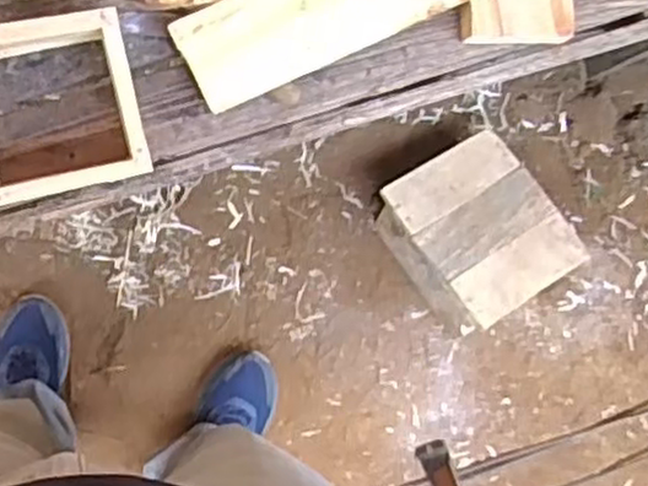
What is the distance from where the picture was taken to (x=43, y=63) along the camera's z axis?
78.5 centimetres

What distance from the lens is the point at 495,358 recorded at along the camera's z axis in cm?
143.6

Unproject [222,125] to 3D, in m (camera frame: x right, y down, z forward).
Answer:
(-0.100, -0.116, 0.826)

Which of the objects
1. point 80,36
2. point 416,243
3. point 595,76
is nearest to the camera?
point 80,36

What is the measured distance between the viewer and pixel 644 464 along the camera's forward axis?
158.0 cm

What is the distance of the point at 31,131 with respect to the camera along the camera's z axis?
0.786 meters

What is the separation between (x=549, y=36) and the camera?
88.8 centimetres

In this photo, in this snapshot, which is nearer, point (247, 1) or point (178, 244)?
point (247, 1)

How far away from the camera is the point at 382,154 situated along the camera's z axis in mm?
1475

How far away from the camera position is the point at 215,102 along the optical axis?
806 mm

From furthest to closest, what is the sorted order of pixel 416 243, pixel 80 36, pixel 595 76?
pixel 595 76, pixel 416 243, pixel 80 36

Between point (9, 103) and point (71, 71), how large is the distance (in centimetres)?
6.5

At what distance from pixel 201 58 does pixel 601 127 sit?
993mm

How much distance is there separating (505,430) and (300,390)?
0.357 metres

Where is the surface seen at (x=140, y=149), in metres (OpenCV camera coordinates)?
(-0.165, -0.085, 0.756)

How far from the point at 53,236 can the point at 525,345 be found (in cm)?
78.9

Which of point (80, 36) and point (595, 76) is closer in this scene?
point (80, 36)

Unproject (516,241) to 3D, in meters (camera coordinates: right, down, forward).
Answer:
(0.299, -0.006, 1.359)

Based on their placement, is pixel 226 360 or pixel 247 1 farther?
pixel 226 360

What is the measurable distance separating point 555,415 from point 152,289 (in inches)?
27.68

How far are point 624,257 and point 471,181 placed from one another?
344mm

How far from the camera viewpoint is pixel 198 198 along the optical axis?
1407 millimetres

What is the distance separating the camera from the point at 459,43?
2.907 feet
